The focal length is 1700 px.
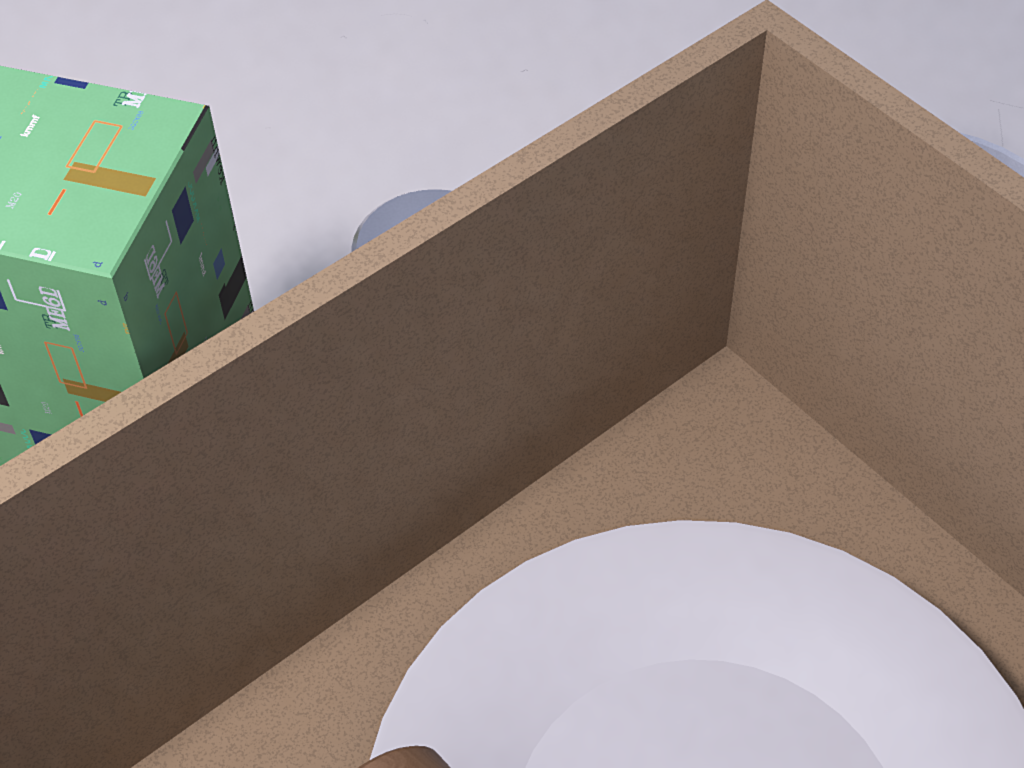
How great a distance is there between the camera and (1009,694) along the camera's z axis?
57.6cm

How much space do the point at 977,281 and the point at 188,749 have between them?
0.310 meters

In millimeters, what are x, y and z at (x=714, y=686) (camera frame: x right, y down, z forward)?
(71, 106, 597)

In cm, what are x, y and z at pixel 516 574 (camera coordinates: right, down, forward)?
(0.2, 6.8, 60.8)

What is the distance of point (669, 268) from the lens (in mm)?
620

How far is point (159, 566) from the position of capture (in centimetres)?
52.2

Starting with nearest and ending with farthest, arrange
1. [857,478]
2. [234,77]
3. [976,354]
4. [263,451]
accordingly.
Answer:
1. [263,451]
2. [976,354]
3. [857,478]
4. [234,77]

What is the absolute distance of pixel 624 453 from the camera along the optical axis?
0.663 meters

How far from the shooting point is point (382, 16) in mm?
827

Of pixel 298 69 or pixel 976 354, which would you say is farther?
pixel 298 69

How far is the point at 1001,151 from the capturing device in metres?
0.705

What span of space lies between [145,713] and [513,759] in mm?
125

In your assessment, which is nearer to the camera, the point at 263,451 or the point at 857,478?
the point at 263,451

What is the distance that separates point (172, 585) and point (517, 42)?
37.7 centimetres

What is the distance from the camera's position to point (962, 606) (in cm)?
61.9

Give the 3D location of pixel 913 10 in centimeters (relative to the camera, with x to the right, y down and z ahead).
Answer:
(19.4, -18.0, 82.2)

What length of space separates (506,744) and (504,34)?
14.74 inches

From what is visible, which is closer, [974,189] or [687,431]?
[974,189]

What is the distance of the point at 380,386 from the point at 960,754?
0.756ft

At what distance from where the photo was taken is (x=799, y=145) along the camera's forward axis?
582 mm

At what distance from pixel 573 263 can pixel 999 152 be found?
9.09 inches

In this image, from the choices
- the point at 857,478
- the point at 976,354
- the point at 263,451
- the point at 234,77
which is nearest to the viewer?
the point at 263,451

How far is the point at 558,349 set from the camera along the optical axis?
60.3 centimetres
